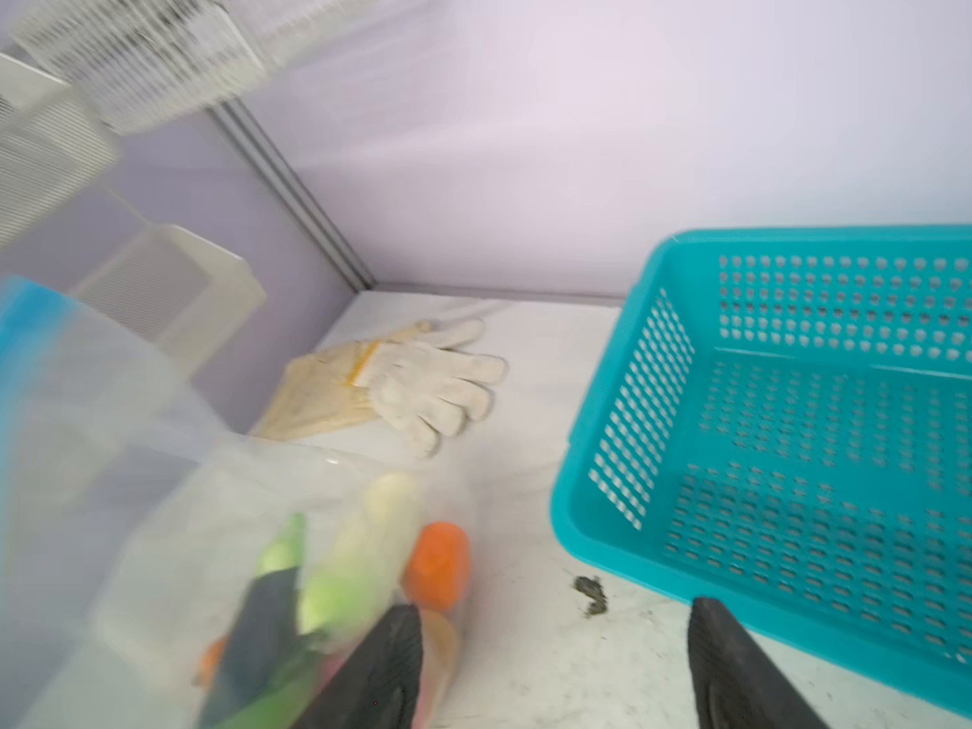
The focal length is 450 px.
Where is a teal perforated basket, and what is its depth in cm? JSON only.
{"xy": [891, 428], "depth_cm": 33.0}
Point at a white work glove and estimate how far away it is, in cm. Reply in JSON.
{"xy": [428, 386], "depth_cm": 52.6}
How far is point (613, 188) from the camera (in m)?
0.430
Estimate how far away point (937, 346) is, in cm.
33.0
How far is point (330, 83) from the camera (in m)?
0.491
